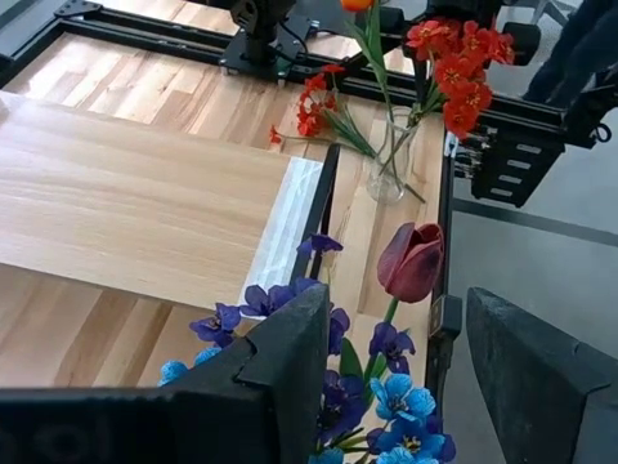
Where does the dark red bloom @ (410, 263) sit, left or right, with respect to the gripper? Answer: Horizontally, the dark red bloom @ (410, 263) is offset from the gripper to the right.
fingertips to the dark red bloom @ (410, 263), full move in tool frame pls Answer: The hand-frame displacement from the fingertips to the dark red bloom @ (410, 263) is 1.3 centimetres to the right, 3.6 centimetres down and 11.1 centimetres forward.
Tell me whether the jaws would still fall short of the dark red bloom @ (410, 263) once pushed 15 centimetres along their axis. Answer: nope
